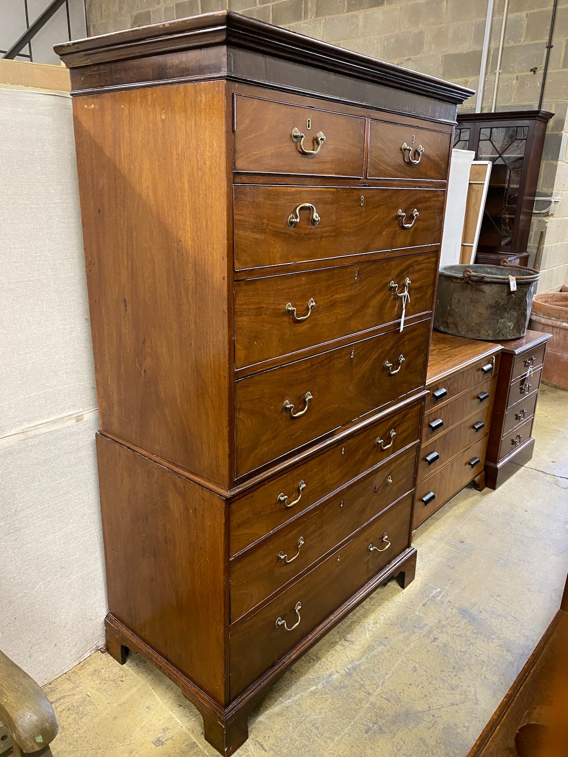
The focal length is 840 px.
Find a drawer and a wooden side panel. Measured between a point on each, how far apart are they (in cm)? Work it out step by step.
Drawer: at (328, 222), depth ≈ 238.2 cm
Wooden side panel: at (158, 266), depth ≈ 225.5 cm
Difference in the image plane ≈ 48.4 cm
Depth difference = 238.2 - 225.5 = 12.7 cm
Total distance = sqrt(difference in the image plane^2 + depth difference^2) = sqrt(48.4^2 + 12.7^2) = 50.0 cm
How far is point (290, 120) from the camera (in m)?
2.17
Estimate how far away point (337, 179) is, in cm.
236.8
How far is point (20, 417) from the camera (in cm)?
251.6
